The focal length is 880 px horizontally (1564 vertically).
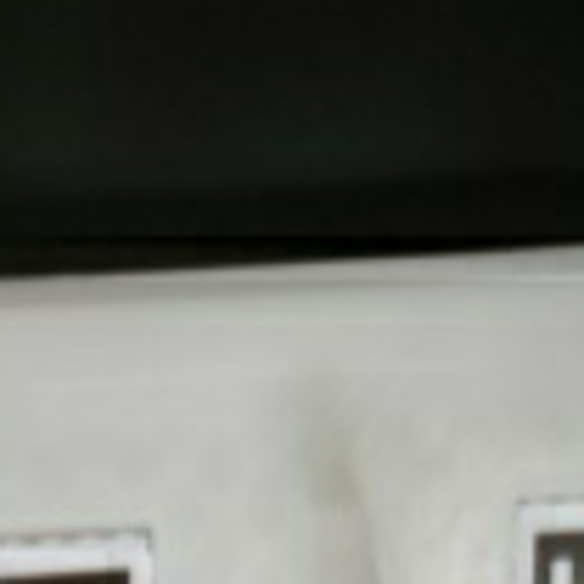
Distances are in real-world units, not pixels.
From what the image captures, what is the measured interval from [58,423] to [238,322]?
0.079 feet

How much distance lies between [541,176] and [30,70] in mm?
70

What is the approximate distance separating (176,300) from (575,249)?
5.3cm

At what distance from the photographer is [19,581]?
115mm

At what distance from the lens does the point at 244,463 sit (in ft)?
0.376

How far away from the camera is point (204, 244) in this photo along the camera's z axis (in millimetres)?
122

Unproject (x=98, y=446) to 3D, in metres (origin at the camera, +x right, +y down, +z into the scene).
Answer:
(-0.025, 0.011, 0.114)

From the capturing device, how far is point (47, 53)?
0.119 meters

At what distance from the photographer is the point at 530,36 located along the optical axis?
0.122 meters

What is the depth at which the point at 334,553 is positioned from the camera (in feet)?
0.350

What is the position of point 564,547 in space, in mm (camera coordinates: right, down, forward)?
(37, 19, 118)

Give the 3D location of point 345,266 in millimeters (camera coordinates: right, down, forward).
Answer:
(7, -2, 117)

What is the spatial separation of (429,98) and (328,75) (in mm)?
14

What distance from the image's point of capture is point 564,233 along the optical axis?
0.125m

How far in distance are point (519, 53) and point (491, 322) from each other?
0.073 feet

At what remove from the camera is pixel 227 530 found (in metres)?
0.115

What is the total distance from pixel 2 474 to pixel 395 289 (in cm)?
5.2

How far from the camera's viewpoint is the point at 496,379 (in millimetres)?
115
